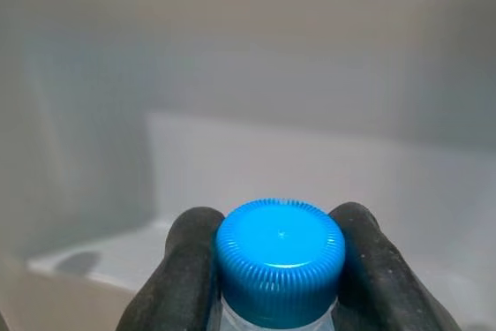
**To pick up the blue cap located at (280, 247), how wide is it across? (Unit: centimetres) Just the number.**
2.6

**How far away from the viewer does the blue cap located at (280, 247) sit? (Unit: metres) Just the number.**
0.075

